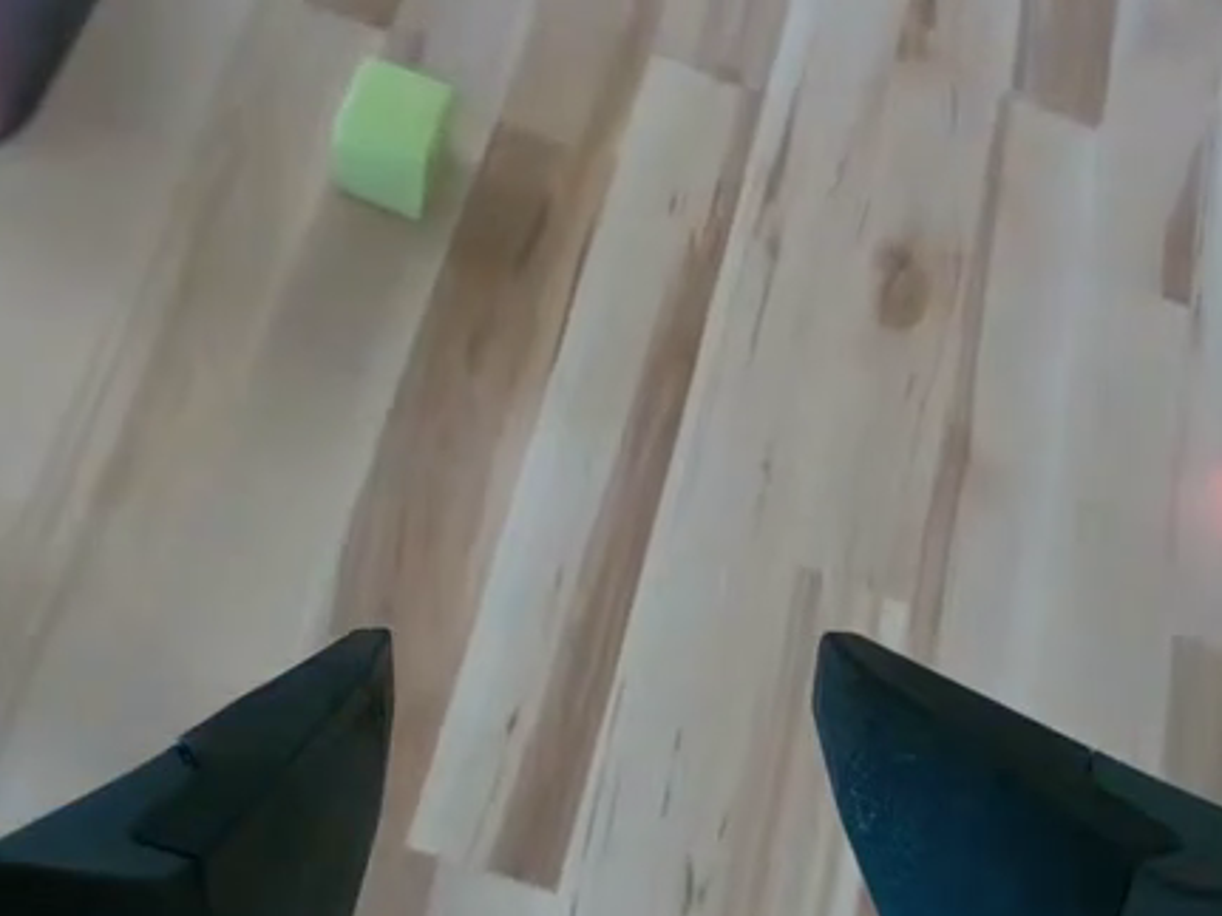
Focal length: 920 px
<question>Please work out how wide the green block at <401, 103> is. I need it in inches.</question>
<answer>1.3</answer>
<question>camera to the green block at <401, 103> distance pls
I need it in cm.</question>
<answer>27.0</answer>
